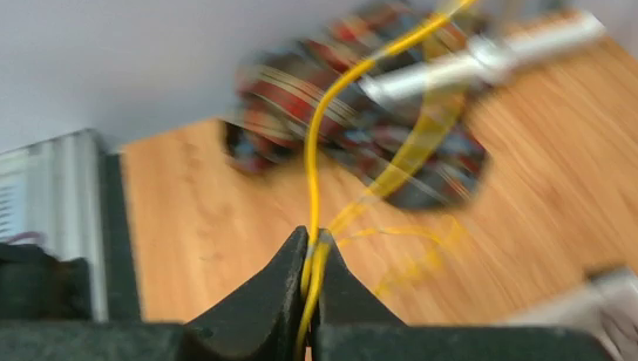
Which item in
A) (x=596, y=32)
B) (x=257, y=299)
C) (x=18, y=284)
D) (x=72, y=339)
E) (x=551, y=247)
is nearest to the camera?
(x=72, y=339)

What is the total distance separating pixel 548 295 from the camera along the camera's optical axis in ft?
1.625

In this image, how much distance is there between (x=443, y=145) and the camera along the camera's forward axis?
1.868ft

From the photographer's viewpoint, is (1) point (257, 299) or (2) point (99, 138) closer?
(1) point (257, 299)

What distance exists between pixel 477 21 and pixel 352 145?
30.1 centimetres

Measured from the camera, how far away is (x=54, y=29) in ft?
1.905

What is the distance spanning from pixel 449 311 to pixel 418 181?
14.7 cm

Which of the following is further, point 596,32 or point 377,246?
point 596,32

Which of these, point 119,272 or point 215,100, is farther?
point 215,100

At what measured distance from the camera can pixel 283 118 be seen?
55.8 cm

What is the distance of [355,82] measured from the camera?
2.018ft

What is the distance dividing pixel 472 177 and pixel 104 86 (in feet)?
1.563

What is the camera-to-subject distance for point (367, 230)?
56.1 cm

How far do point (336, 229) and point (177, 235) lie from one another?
0.596 feet

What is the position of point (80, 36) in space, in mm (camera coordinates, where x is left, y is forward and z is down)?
(281, 597, -169)

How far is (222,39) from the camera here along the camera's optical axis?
2.168ft

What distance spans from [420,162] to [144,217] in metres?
0.329

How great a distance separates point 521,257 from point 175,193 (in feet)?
1.323

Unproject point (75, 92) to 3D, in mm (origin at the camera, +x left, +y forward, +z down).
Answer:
(311, 651, -114)

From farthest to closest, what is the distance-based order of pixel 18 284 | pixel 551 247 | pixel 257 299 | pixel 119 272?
pixel 119 272
pixel 551 247
pixel 18 284
pixel 257 299

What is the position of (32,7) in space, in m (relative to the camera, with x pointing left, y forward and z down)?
(0.313, 0.553, -0.189)

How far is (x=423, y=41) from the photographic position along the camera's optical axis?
2.189ft

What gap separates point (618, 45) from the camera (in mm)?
705
